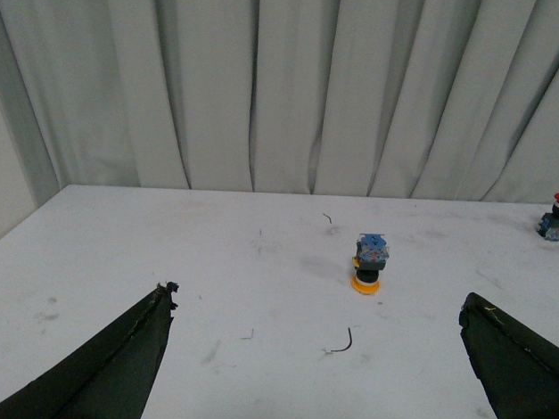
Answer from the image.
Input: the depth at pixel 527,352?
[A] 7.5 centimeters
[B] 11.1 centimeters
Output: A
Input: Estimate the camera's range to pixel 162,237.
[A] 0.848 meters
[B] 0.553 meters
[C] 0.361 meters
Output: B
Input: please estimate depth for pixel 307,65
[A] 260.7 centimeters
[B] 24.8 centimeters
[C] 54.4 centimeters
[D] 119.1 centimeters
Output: C
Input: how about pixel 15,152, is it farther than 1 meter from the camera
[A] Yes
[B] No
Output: B
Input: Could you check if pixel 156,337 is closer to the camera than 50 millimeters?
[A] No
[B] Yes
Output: A
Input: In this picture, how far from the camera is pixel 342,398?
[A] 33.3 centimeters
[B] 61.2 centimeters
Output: A
